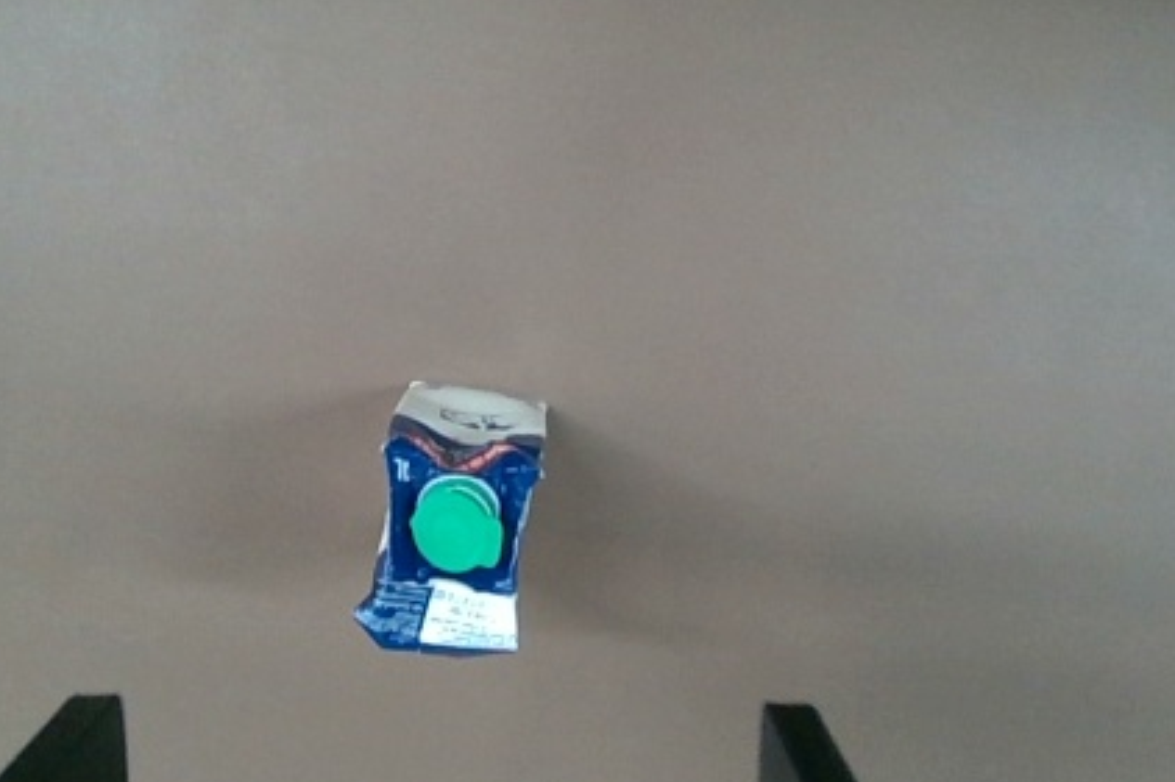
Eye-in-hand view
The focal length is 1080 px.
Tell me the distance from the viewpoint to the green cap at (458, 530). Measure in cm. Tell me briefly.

The distance between the lens and the green cap at (458, 530) is 40 cm.

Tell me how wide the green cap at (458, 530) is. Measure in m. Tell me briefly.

The real width of the green cap at (458, 530) is roughly 0.03 m.

